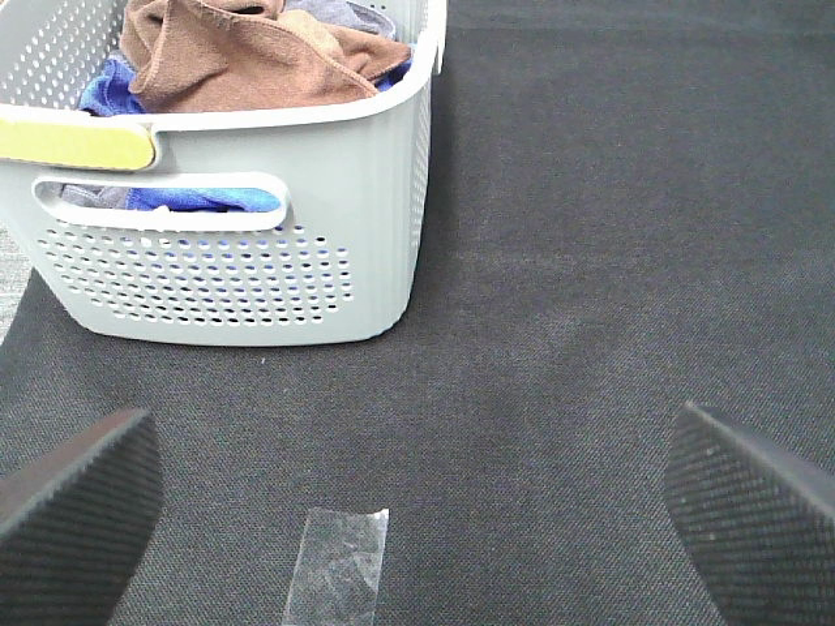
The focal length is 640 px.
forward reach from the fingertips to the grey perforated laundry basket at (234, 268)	234 mm.
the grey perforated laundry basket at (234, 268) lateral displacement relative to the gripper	Left by 96 mm.
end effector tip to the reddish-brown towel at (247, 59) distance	406 mm.
